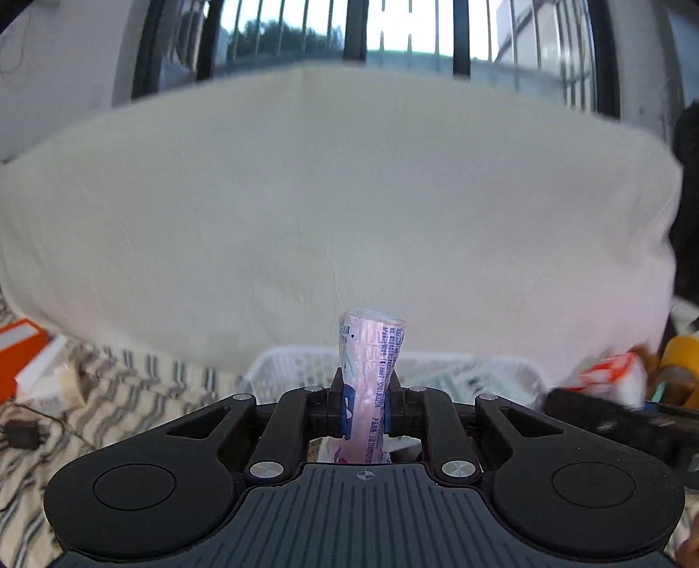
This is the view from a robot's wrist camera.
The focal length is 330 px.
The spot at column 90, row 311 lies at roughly 526 mm from the camera.
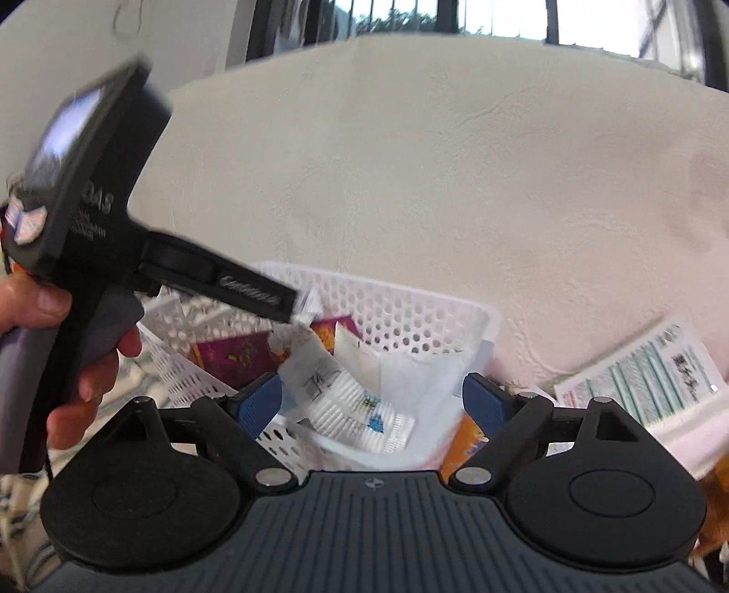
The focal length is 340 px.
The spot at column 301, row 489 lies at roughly 56 mm from the camera.
